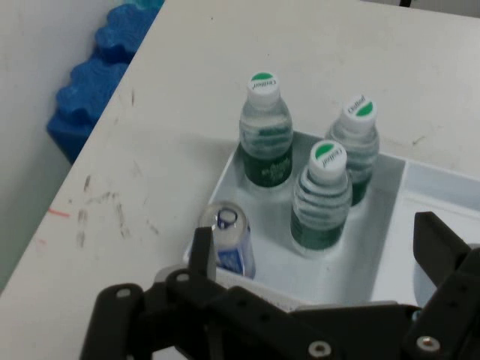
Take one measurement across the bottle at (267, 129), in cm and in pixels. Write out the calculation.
Physical span ~ 5.6 cm
Endpoints: (240, 131), (292, 128)
Apparent span = sqrt((292 - 240)**2 + (131 - 128)**2) = 52 px
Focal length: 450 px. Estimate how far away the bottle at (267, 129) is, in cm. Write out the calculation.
Distance = focal length * physical span / apparent span = 450 * 5.6 / 52 = 48.5 cm
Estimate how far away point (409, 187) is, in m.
0.55
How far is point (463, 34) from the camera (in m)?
0.72
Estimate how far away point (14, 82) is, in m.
0.69
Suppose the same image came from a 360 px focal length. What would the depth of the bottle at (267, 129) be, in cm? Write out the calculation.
Distance = focal length * physical span / apparent span = 360 * 5.6 / 52 = 38.8 cm
